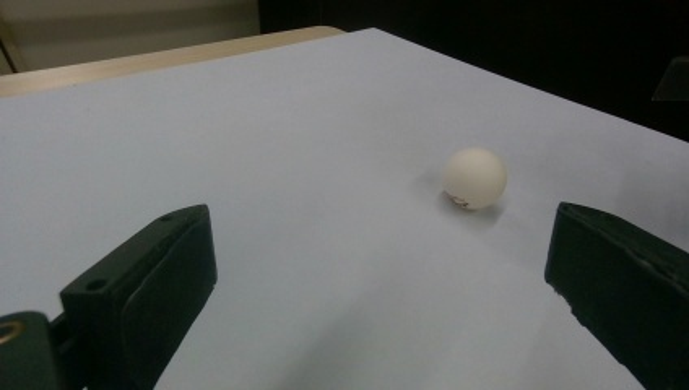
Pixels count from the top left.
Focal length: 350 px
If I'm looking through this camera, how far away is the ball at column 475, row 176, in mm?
~212 mm
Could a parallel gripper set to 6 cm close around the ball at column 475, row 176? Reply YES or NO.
YES
